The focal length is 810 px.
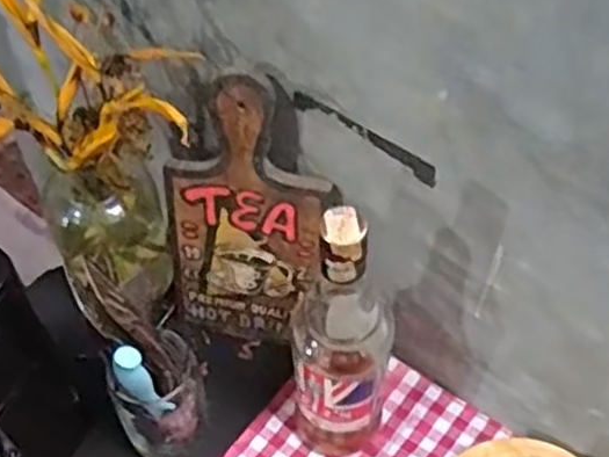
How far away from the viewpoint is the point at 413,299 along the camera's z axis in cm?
68.9

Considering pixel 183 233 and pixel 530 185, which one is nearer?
pixel 530 185

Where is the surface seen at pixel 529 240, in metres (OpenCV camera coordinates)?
(0.148, 0.009, 0.541)

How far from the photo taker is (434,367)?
733 millimetres

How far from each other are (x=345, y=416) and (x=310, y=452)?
0.327 feet

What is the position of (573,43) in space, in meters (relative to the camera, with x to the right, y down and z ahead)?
(0.135, -0.092, 0.420)

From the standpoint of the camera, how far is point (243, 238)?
0.703 m

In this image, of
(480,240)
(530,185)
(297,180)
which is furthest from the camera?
(297,180)

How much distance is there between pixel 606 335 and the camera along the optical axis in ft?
1.825

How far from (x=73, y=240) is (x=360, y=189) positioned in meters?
0.290

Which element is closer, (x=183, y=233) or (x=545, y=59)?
(x=545, y=59)

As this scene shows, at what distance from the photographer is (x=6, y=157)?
228.8 centimetres

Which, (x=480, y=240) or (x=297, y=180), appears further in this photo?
(x=297, y=180)

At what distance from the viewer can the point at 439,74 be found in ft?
1.652

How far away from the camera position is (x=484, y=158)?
0.525m

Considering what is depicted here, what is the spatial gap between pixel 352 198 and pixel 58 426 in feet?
1.075

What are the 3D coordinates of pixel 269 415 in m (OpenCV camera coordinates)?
(-0.033, 0.175, 0.746)

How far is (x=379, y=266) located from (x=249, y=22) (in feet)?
0.740

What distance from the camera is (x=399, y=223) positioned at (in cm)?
63.5

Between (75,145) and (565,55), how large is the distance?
0.401 m

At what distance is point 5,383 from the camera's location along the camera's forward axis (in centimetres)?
66.7

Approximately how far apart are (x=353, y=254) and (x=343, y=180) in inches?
6.47

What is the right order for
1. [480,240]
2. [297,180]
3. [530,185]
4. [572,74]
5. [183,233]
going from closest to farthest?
[572,74]
[530,185]
[480,240]
[297,180]
[183,233]
